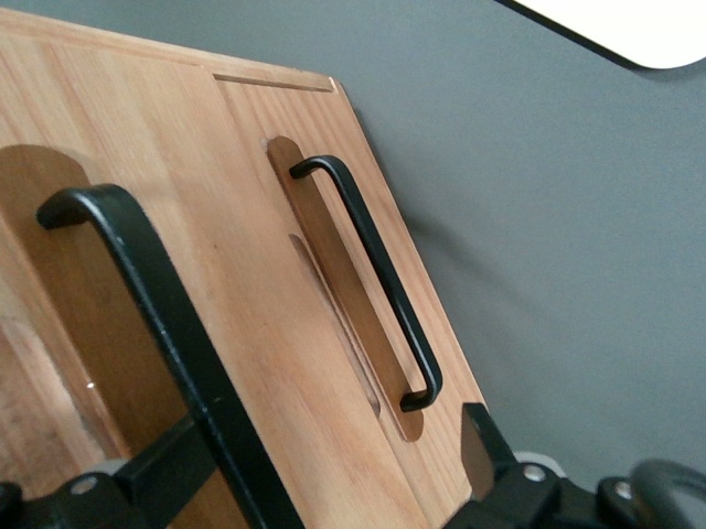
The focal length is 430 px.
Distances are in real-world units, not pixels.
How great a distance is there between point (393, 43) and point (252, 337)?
267mm

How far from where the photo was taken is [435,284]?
38.0 cm

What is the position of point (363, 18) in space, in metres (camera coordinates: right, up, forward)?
(0.004, 0.199, 0.340)

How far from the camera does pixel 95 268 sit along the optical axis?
14.0 centimetres

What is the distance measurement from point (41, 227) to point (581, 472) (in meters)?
0.42

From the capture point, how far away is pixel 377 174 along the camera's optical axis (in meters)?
0.36

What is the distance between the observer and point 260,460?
4.54 inches

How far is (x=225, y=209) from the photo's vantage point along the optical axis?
0.20 meters

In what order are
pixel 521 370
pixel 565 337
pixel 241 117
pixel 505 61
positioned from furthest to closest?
1. pixel 521 370
2. pixel 565 337
3. pixel 505 61
4. pixel 241 117

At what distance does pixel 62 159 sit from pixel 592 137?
12.13 inches

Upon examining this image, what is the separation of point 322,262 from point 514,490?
173 millimetres

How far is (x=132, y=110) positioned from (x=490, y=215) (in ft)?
0.86

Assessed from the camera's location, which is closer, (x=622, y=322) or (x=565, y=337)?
(x=622, y=322)

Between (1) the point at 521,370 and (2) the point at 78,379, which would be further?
(1) the point at 521,370

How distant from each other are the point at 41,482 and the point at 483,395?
0.35 m

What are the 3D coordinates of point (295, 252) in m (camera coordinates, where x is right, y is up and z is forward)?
(-0.034, 0.006, 0.228)

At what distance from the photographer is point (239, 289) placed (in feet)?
0.62

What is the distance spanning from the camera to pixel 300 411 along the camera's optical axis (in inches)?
7.60

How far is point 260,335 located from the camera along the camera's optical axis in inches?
7.43

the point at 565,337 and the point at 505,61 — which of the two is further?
the point at 565,337

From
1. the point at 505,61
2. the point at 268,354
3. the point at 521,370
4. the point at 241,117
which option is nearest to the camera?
the point at 268,354

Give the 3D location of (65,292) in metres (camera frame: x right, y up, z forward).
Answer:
(-0.091, -0.009, 0.130)

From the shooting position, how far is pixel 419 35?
12.79 inches
